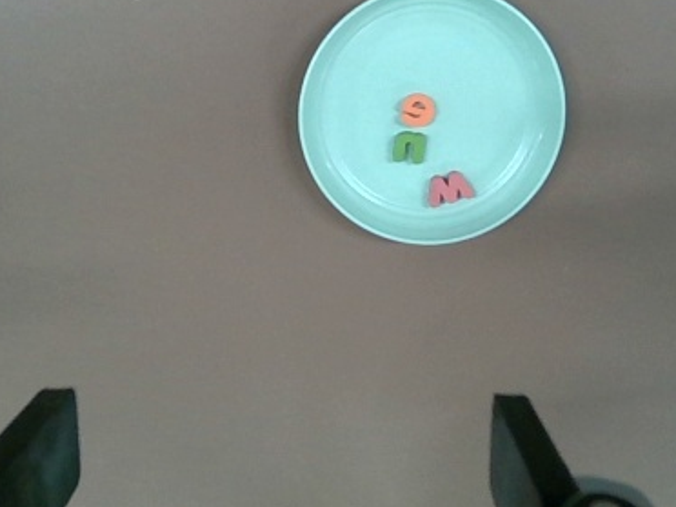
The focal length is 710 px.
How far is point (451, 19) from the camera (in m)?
0.522
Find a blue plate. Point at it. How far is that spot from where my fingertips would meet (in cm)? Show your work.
Where the fingertips would meet: pixel (290, 409), depth: about 16.4 cm
Blue plate: pixel (451, 42), depth: about 52.8 cm
Ahead = object depth - fingertip depth = 52.8 - 16.4 = 36.4 cm
Right of the fingertips: about 9.7 cm
Down from the fingertips: about -14.3 cm
Total distance = sqrt(ahead^2 + right^2 + down^2) = sqrt(36.4^2 + 9.7^2 + (-14.3)^2) = 40.3 cm
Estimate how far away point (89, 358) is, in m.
0.601
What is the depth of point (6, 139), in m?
0.558
